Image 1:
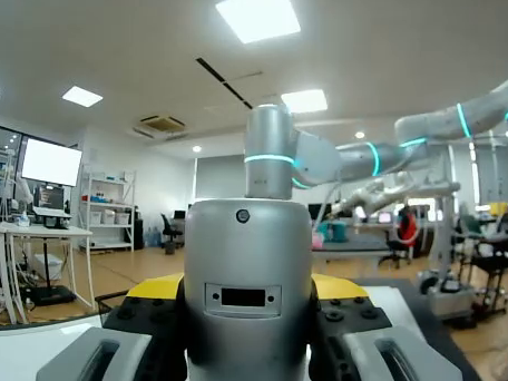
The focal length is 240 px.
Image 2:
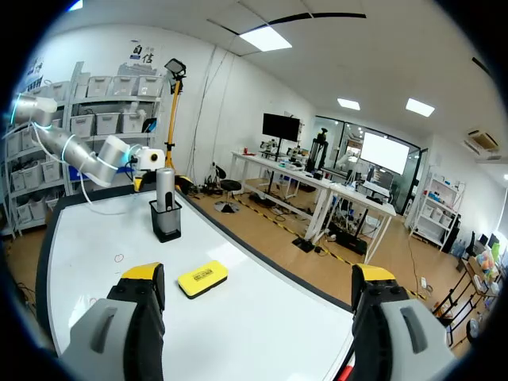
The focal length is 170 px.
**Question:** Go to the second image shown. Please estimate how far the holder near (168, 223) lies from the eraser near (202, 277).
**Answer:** around 0.18 metres

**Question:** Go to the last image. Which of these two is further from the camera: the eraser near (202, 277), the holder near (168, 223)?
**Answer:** the holder

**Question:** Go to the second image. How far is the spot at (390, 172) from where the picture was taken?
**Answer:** around 1.58 metres

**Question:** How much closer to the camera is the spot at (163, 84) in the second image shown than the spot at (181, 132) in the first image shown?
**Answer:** 3.26 metres

